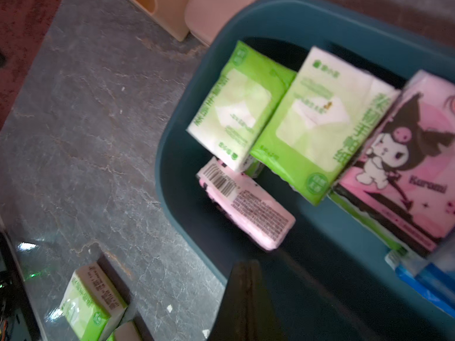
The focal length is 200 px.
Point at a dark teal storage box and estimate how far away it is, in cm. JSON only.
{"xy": [339, 293], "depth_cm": 15.4}
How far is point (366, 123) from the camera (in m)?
0.108
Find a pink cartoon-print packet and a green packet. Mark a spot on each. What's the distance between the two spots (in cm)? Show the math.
Pink cartoon-print packet: pixel (247, 204), depth ≈ 13.4 cm
Green packet: pixel (335, 102), depth ≈ 11.2 cm
Gap across the image ≈ 7.7 cm
Depth gap = 13.4 − 11.2 = 2.2 cm
Total distance = √(gap across the image² + depth gap²) = √(7.7² + 2.2²) = 8.0 cm
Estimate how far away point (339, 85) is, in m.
0.112
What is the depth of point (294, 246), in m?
0.169
